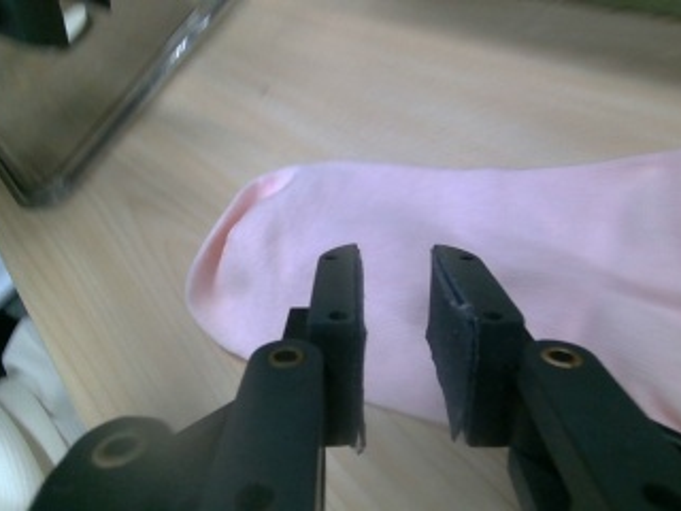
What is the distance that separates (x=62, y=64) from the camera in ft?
1.05

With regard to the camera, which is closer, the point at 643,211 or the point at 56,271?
the point at 643,211

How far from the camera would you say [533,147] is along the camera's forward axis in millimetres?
141

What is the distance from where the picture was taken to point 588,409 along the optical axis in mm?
56

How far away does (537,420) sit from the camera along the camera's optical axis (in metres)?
0.06

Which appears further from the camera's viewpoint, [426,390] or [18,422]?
[18,422]

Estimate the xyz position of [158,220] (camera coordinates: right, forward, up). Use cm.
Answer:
(-8.1, 20.9, 1.6)

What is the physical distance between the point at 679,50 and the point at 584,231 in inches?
2.52

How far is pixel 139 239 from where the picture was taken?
0.21 meters

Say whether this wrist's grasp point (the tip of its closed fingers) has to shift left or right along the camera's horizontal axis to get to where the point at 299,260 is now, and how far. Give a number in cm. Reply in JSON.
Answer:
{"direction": "left", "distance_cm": 2.7}

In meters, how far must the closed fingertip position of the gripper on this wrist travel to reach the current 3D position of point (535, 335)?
0.04

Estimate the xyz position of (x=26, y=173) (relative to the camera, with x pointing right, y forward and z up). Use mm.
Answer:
(-184, 275, 48)

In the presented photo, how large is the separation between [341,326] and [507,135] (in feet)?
0.35

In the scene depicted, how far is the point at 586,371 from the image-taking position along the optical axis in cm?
6.3

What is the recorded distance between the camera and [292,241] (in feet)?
0.56

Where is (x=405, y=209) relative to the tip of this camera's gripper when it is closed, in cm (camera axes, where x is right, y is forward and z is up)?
(0.9, 4.1, 2.1)

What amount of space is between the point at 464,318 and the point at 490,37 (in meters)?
0.14

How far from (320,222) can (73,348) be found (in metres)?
0.12

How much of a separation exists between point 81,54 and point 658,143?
13.44 inches

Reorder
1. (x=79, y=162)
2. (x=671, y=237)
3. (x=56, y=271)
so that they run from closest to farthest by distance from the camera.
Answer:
(x=671, y=237) < (x=56, y=271) < (x=79, y=162)

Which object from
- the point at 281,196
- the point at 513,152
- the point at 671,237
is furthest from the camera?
the point at 281,196

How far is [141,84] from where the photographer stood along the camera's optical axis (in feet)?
0.84

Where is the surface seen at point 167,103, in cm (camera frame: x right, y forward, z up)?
(-9.1, 24.5, 8.0)

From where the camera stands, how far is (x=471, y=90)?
0.16 meters

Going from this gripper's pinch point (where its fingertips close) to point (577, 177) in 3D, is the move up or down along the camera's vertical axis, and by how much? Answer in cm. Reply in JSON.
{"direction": "up", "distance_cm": 2.9}

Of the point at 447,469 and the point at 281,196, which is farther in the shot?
the point at 281,196

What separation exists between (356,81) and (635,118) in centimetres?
10.3
